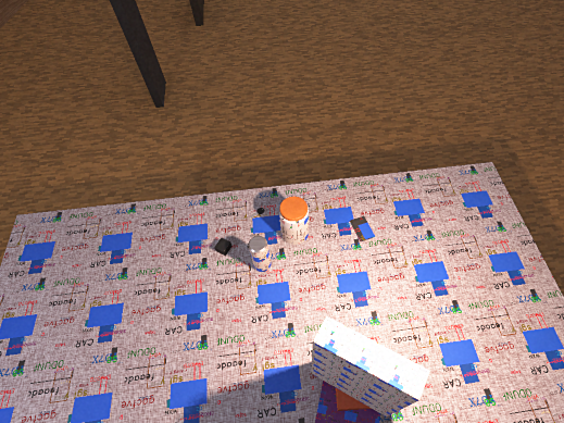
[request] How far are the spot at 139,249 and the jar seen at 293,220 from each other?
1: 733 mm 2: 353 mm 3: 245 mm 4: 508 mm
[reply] 4
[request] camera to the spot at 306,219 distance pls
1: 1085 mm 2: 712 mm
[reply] 1
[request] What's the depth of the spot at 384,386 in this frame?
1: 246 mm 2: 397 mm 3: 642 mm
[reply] 3
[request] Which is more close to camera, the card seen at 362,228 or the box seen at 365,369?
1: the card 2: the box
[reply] 2
